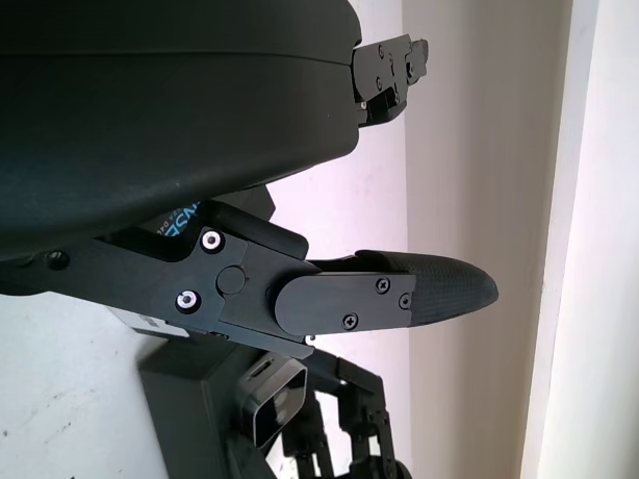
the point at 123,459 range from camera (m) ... 0.16
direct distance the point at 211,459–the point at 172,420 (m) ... 0.02
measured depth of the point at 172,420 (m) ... 0.16
